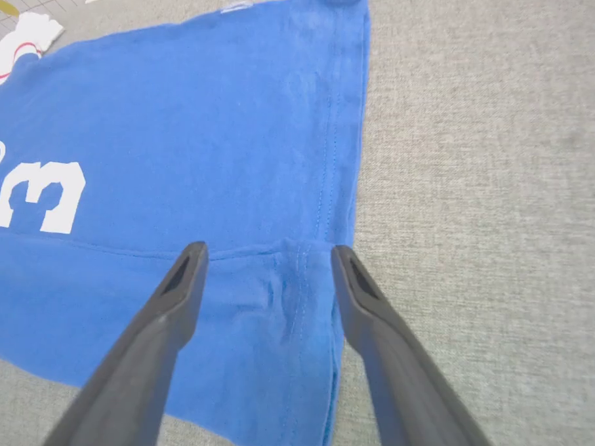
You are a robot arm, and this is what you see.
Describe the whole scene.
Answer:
A bright blue garment with white lettering lies on a greyish-beige carpet, with its lower part folded over. Two dark gripper fingers reach in from the bottom of the view over the fabric. Something white with red marks is partly visible in the top left corner.
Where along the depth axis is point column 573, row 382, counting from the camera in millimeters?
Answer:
126 mm
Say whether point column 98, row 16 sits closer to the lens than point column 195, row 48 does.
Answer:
no
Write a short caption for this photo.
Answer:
A robot gripper reaches over a partly folded blue garment on a carpet.
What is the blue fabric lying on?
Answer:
The blue fabric is lying on a greyish-beige carpet.
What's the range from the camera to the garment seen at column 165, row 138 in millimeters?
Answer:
202 mm
